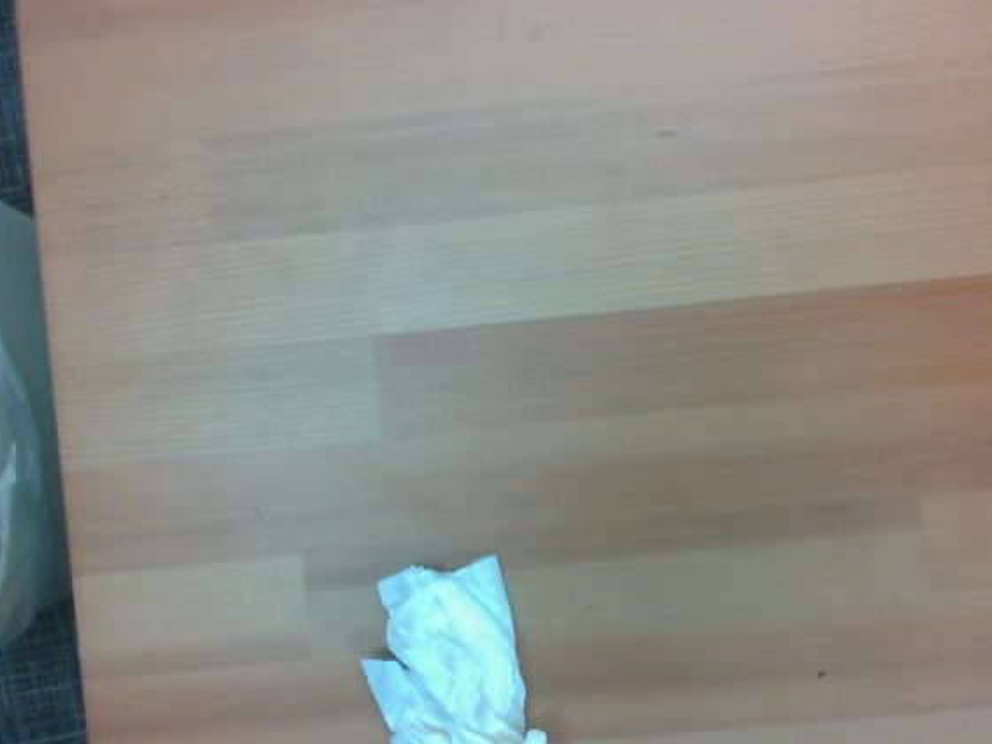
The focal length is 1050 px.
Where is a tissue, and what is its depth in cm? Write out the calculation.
Position in the image: (463, 695)
Edges: (383, 718), (521, 677)
Span in the image = sqrt((521 - 383)**2 + (718 - 677)**2) = 144 px
True span ~ 6.7 cm
Depth = focal length * true span / span in the image = 1050 * 6.7 / 144 = 48.9 cm
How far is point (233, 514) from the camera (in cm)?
49.4
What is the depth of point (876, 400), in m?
0.492
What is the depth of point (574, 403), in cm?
49.2
